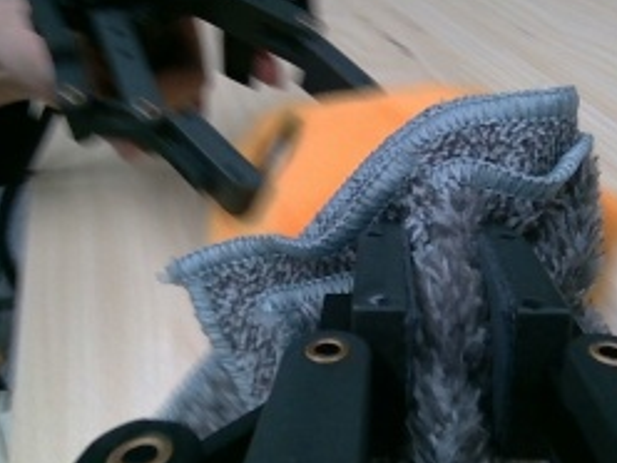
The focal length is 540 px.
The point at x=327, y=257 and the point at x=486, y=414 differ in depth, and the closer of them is the point at x=486, y=414.
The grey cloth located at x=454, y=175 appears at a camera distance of 9.3 cm.
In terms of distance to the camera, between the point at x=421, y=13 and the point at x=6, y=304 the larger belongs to the point at x=6, y=304.
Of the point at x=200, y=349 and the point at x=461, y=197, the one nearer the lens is the point at x=461, y=197.
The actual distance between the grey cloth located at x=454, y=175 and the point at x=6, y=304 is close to 145.0 cm.
